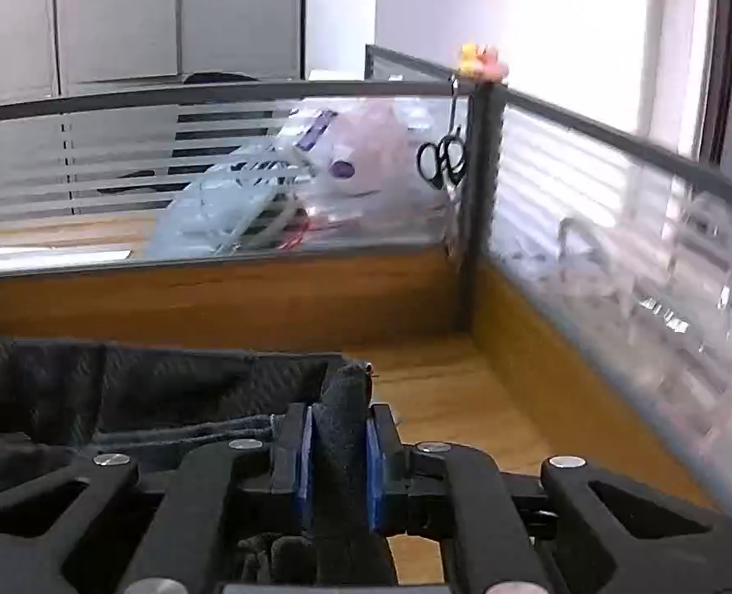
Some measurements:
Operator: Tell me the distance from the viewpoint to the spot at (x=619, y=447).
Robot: 47.7cm
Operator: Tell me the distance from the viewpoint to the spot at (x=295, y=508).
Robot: 9.1cm
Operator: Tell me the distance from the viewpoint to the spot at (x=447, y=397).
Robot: 64.3cm
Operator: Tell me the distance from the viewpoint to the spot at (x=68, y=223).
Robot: 69.4cm
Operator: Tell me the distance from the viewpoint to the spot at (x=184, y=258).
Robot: 72.6cm
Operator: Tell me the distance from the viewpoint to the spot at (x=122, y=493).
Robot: 7.8cm
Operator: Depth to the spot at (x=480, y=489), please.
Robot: 8.5cm
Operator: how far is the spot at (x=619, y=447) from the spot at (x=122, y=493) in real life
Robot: 48.1cm
